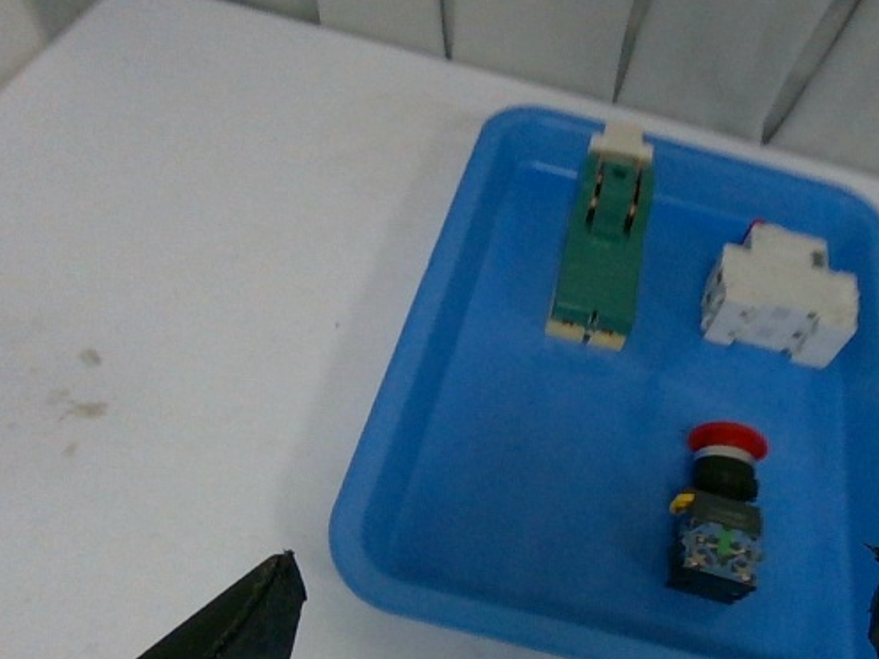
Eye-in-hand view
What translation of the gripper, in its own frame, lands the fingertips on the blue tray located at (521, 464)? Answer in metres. Left by 0.005 m; down by 0.125 m; forward by 0.208 m.
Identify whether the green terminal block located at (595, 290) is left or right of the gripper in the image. Right.
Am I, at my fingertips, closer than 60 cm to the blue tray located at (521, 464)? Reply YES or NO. YES.
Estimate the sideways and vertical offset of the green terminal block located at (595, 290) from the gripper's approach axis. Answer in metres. Right by 0.034 m; down by 0.061 m.
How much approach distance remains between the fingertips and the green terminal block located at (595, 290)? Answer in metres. About 0.276 m.
